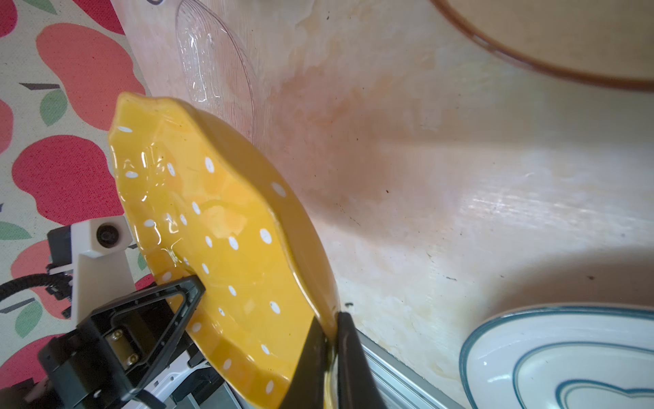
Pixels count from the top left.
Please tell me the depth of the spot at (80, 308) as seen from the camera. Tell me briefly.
18.0 centimeters or so.
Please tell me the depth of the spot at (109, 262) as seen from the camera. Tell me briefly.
20.6 centimeters or so.
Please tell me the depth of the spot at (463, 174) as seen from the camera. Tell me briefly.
12.4 centimeters or so.
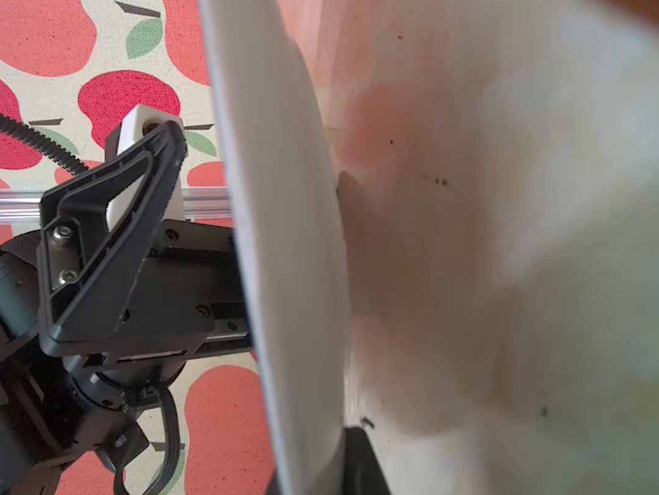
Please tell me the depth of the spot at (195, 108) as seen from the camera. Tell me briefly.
56.6 centimeters or so.
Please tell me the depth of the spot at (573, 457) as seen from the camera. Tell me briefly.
6.8 centimeters or so.
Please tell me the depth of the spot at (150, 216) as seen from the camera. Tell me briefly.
14.7 centimeters or so.
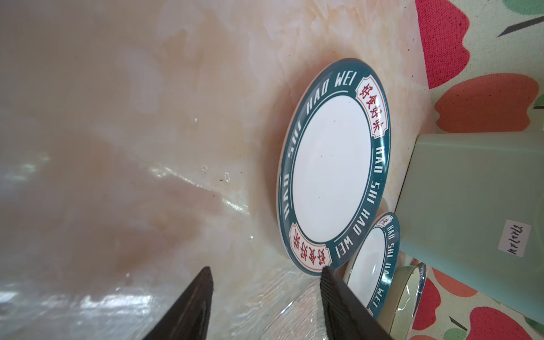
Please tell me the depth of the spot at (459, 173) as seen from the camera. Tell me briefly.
29.0 centimeters or so.
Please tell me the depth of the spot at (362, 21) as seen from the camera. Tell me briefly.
18.6 centimeters or so.
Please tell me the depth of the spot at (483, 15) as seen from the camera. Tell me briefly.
25.3 centimeters or so.
